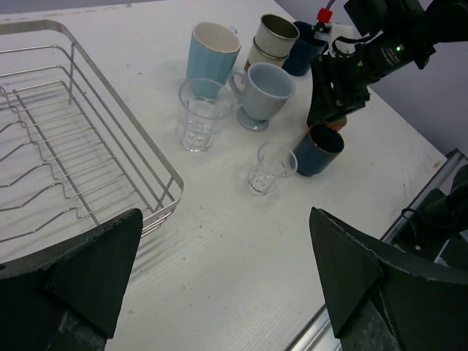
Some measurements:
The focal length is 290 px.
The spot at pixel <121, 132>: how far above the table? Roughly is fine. 0in
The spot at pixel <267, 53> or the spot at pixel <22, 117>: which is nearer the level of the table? the spot at pixel <22, 117>
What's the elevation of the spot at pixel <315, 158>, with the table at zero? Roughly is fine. 2in
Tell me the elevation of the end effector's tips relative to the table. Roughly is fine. 9in
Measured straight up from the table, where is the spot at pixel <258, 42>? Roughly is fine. 4in
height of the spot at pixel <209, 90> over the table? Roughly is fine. 3in
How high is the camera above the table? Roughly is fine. 15in
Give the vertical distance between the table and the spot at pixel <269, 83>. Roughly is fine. 3in
